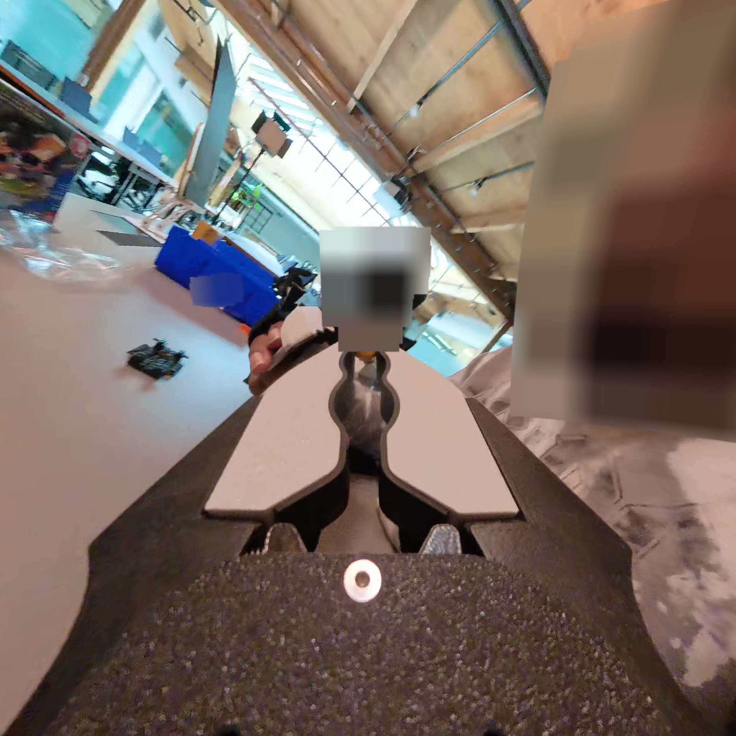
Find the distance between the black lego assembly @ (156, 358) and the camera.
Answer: approx. 35.4 centimeters
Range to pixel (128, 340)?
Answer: approx. 35.7 centimeters
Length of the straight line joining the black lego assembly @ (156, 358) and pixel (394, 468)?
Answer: approx. 37.7 centimeters
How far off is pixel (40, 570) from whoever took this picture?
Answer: approx. 14.3 centimeters
